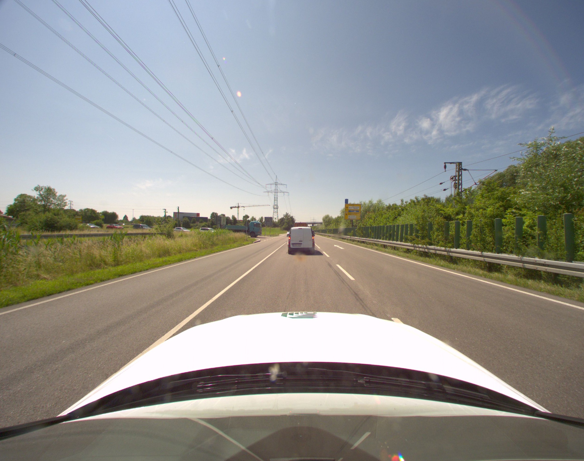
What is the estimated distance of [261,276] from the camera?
7.38m

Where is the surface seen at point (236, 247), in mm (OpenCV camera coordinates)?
(-5612, 1710, 20635)

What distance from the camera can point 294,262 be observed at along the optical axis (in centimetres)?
1045

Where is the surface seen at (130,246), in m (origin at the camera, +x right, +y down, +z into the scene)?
(-9.77, 1.01, 12.86)

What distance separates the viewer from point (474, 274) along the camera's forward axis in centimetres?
728

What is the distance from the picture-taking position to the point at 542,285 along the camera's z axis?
5.72 metres

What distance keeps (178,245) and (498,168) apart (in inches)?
1215

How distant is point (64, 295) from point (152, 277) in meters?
2.15

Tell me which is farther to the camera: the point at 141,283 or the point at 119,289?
the point at 141,283

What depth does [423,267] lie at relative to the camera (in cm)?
879

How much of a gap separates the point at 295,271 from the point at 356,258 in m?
4.94

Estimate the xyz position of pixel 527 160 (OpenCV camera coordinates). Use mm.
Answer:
(9738, -2852, 9184)

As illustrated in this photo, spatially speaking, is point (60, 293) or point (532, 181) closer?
point (60, 293)

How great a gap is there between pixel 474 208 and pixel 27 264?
19526 mm

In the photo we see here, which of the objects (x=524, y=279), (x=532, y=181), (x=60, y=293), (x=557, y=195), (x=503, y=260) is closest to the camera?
(x=60, y=293)

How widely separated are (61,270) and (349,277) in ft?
33.1

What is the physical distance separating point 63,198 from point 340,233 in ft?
235

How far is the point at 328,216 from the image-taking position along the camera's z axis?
79.5 metres

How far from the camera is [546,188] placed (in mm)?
8917

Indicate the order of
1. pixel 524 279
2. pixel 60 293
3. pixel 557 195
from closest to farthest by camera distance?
pixel 60 293, pixel 524 279, pixel 557 195

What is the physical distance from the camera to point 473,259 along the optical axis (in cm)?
851

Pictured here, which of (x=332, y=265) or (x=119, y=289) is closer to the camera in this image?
(x=119, y=289)

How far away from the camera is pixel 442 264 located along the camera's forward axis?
9348 mm
